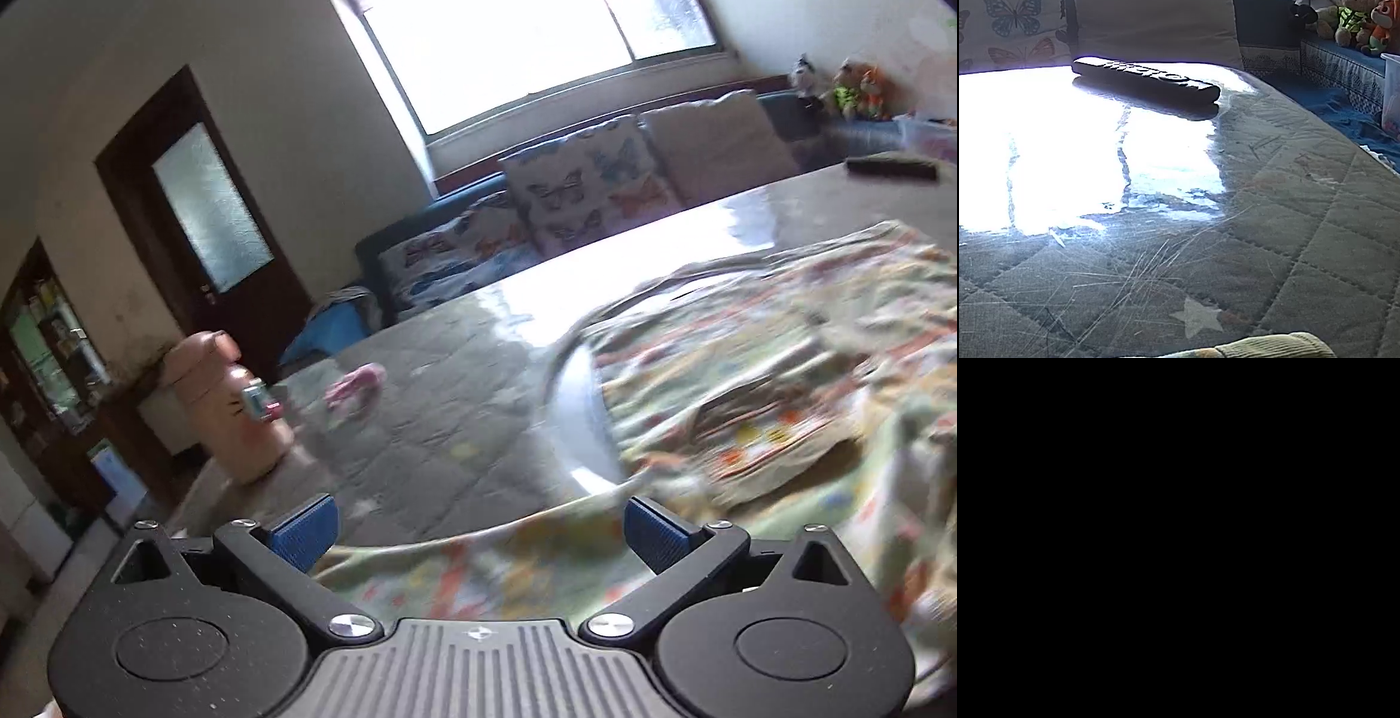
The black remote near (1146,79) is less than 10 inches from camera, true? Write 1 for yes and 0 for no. 0
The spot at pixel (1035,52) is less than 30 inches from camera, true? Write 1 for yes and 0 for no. 0
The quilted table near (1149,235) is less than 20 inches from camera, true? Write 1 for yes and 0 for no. 1
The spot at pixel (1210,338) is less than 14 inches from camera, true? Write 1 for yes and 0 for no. 1
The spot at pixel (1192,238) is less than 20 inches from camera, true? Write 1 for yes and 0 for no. 1
